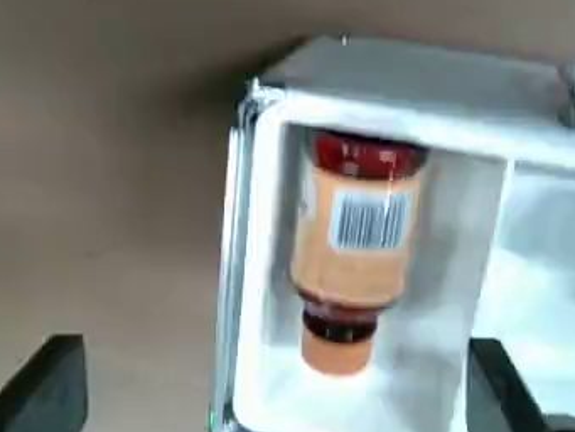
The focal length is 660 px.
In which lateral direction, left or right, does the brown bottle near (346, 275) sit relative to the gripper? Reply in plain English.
The brown bottle near (346, 275) is positioned to the gripper's right.
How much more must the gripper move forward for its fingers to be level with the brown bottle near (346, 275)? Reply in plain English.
The brown bottle near (346, 275) lies ahead of the gripper tips, along the gripper axis, by 7.6cm.
